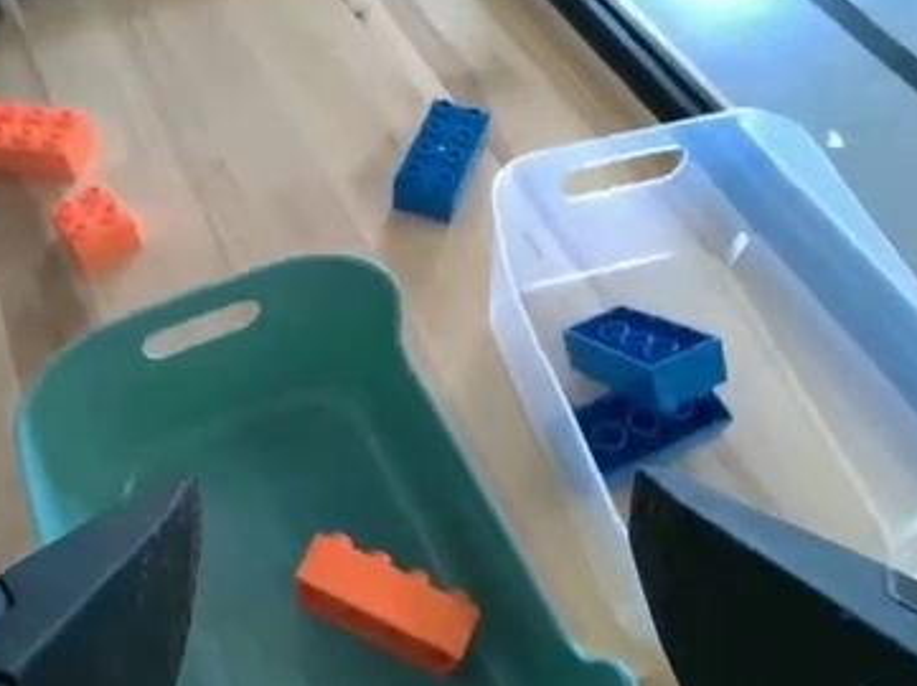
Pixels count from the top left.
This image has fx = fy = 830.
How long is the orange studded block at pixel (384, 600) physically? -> Best guess, 6.6 cm.
